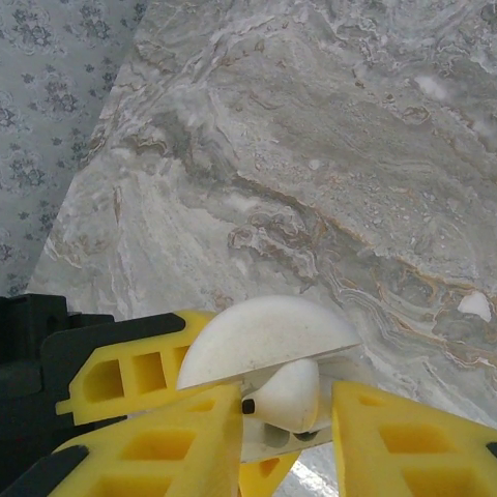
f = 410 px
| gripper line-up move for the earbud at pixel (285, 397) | Left 0.0 cm / up 0.4 cm |
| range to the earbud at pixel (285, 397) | 8.9 cm |
